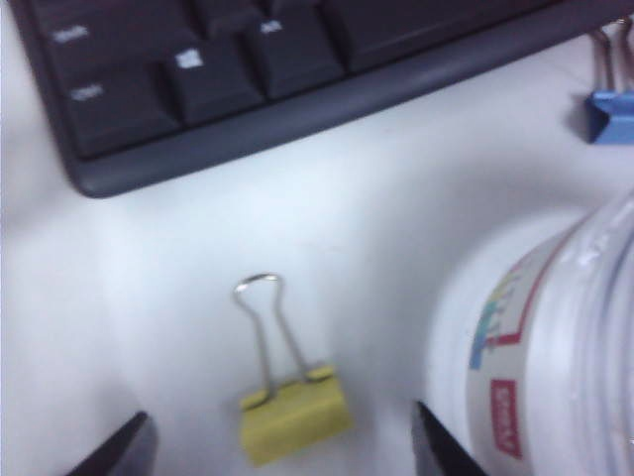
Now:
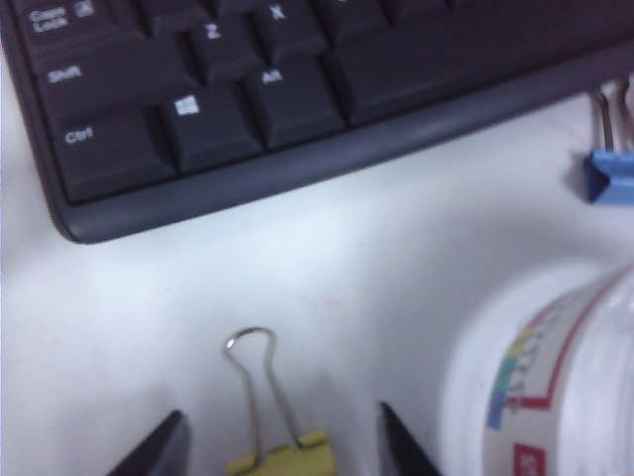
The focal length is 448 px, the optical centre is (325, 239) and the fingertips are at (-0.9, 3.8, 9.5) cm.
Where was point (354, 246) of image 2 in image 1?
[356, 195]
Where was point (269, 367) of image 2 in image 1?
[278, 308]
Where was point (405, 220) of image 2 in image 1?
[407, 168]
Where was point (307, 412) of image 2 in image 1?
[314, 350]
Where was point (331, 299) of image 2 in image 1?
[333, 248]
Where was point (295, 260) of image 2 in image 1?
[299, 210]
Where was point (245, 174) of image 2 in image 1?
[247, 125]
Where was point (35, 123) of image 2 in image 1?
[43, 82]
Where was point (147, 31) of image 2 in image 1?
out of view
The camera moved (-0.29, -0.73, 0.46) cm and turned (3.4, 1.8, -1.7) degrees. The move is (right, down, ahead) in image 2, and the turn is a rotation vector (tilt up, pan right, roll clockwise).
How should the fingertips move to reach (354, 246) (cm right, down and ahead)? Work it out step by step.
Match in image 1: (356, 195)
Lens distortion: small
Without the rotation = (356, 195) rotated by (-3.4, -1.8, 1.7) degrees = (343, 222)
Shift in y = 222 - 246 = -24 px
Pixels from centre = 222 - 239 = -17 px
Depth = (focal length * move down - pixels from centre * move ahead) / shift = (448 * (-0.73) - (-17) * 0.46) / (-24) = (-327.04 - (-7.82)) / (-24) = -319.22 / (-24) = 13.3 cm
Right of the camera = (x - centre x) * depth / focal length = (354 - 325) * 13.3 / 448 = 0.9 cm
Down from the camera = (y - centre y) * depth / focal length = (246 - 239) * 13.3 / 448 = 0.2 cm
From the fingertips = (right, down, depth) - fingertips = (0.9, 0.2, 13.3) - (-0.9, 3.8, 9.5) = (1.8, -3.6, 3.8) cm
Between the fingers? no
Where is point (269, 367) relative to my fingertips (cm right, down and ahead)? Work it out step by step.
Match in image 1: (278, 308)
Lens distortion: small
Without the rotation = (278, 308) rotated by (-3.4, -1.8, 1.7) degrees = (261, 334)
Shift in y = 334 - 367 = -33 px
Pixels from centre = 334 - 239 = 95 px
Depth = (focal length * move down - pixels from centre * move ahead) / shift = (448 * (-0.73) - 95 * 0.46) / (-33) = (-327.04 - 43.7) / (-33) = -370.74 / (-33) = 11.2 cm
Right of the camera = (x - centre x) * depth / focal length = (269 - 325) * 11.2 / 448 = -1.4 cm
Down from the camera = (y - centre y) * depth / focal length = (367 - 239) * 11.2 / 448 = 3.2 cm
From the fingertips = (right, down, depth) - fingertips = (-1.4, 3.2, 11.2) - (-0.9, 3.8, 9.5) = (-0.5, -0.6, 1.7) cm
Between the fingers? no
